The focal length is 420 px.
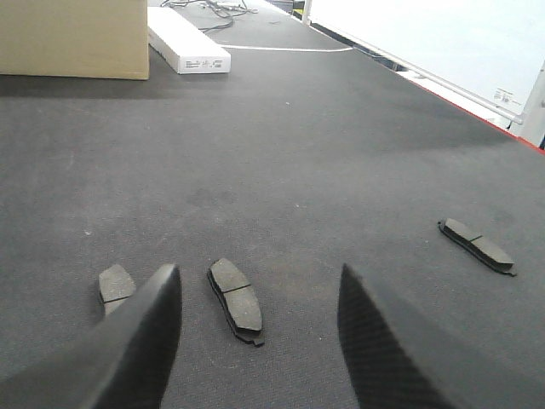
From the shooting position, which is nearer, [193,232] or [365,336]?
[365,336]

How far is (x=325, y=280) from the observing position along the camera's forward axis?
1.575 ft

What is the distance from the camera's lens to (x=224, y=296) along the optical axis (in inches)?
16.69

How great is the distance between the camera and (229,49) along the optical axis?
1319 mm

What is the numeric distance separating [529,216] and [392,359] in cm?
69.8

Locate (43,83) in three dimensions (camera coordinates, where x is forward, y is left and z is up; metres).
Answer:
(0.885, 0.456, 0.216)

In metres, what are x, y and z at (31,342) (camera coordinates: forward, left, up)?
(0.372, 0.202, -0.137)

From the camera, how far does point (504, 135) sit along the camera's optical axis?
0.957 m

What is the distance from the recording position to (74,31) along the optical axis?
878 millimetres

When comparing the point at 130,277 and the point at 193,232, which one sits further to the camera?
the point at 193,232

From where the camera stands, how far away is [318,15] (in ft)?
5.979

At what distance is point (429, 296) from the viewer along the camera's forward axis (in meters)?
0.479

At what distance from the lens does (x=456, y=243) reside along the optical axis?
1.881 ft

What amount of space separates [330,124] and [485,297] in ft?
1.599

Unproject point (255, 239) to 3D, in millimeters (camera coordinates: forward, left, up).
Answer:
(527, 7, -67)

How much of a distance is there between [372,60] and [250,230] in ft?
3.505

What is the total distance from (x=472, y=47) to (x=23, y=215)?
109.6cm

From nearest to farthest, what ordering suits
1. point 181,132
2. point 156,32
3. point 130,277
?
point 130,277 → point 181,132 → point 156,32

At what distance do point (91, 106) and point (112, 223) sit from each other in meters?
0.384

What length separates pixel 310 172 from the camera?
0.694 metres

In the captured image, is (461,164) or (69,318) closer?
(69,318)

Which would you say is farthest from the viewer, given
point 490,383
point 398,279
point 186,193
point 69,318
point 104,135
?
point 104,135

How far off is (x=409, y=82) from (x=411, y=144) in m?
0.470
